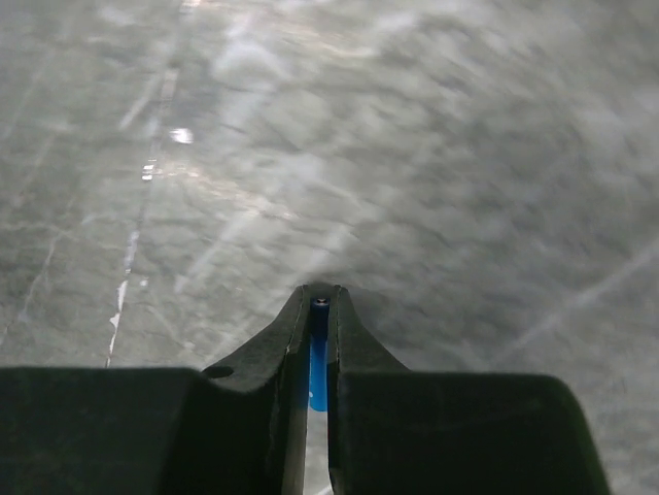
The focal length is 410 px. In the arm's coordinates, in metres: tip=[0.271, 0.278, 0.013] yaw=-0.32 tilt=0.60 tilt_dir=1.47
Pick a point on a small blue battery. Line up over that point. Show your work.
Small blue battery: pixel (319, 315)
Going straight down, the gripper lands at: (324, 292)
Offset right in the picture: about 0.006 m
Offset up in the picture: about 0.010 m (measured parallel to the ground, though from here the point appears below the landing spot)
Picture right, in the arm's axes = (cos(yaw), sin(yaw)) = (cos(-0.32), sin(-0.32)) = (0.949, -0.315)
Picture up, in the arm's axes = (-sin(yaw), cos(yaw)) = (0.315, 0.949)
Move = offset right * picture right + offset up * picture up = 0.006 * (0.949, -0.315) + 0.010 * (0.315, 0.949) = (0.009, 0.008) m
Goal = tip + move = (0.271, 0.278) + (0.009, 0.008) = (0.280, 0.286) m
Distance to move = sqrt(0.009^2 + 0.008^2) = 0.012 m
Already lined up (within 0.02 m)? 0.012 < 0.02, so yes
